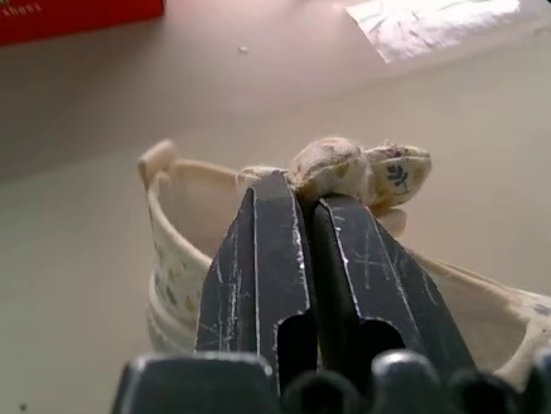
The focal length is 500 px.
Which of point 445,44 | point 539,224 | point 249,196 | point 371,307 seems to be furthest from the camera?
point 445,44

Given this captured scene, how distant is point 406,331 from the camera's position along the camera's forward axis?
6.5cm

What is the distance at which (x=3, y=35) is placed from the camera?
31.9 cm

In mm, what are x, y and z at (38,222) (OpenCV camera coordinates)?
(-115, 8, 238)

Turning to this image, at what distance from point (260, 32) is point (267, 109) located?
0.07 m

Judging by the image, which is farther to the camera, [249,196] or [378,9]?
[378,9]

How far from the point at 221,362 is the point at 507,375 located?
0.09 meters

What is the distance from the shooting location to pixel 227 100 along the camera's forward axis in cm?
29.0

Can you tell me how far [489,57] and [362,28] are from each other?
82 mm

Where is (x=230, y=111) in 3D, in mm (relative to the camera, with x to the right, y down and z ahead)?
(-26, -55, 285)

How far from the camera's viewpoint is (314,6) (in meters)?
0.34

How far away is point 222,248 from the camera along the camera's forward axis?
0.08 meters

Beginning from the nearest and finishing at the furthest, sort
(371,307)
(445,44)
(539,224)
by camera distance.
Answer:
(371,307) → (539,224) → (445,44)

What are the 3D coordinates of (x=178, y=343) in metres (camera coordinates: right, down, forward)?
(-0.029, 0.041, 0.151)

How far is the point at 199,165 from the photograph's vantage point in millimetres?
172

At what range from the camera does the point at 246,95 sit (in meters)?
0.29

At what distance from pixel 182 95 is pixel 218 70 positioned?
1.19 inches

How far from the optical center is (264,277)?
0.225 feet

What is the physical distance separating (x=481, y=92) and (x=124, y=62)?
0.709 feet

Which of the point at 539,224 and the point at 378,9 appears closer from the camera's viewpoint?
the point at 539,224

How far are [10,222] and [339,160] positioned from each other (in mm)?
200

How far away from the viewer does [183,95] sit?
29.3cm
